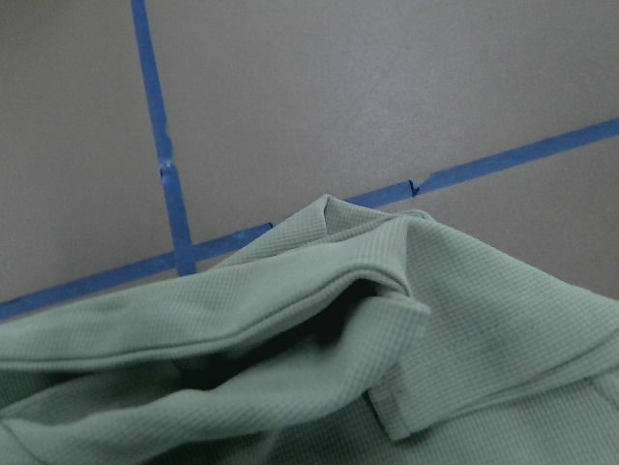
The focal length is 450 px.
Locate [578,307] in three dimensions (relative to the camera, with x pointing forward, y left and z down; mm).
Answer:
(182, -109, 31)

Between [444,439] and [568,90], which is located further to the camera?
[568,90]

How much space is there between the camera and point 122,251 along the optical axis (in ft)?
0.76

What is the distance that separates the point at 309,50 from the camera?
28.3 cm

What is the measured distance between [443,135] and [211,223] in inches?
5.33

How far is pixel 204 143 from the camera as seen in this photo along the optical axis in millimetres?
261

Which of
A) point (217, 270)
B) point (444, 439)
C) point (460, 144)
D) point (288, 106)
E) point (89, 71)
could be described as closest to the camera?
point (444, 439)

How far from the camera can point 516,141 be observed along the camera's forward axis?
0.795 feet

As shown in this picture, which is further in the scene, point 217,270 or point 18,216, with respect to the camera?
point 18,216

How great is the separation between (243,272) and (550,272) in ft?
0.47

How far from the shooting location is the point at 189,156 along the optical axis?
0.26m

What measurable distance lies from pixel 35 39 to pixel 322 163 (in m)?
0.23

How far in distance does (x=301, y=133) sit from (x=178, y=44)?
114mm

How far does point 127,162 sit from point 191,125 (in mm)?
43

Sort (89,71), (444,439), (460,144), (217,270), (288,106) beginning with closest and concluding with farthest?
(444,439) < (217,270) < (460,144) < (288,106) < (89,71)

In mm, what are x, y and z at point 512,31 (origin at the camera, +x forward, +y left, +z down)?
(275, -124, -123)

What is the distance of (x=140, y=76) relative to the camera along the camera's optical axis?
289mm

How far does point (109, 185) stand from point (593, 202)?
0.26 meters

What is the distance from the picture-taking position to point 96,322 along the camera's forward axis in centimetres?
20.1

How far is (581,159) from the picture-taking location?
23.5 cm

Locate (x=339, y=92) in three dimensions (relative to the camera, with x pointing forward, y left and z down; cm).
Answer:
(26.6, -1.7, -8.2)

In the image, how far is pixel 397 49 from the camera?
10.87 inches

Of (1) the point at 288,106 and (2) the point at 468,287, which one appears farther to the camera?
(1) the point at 288,106
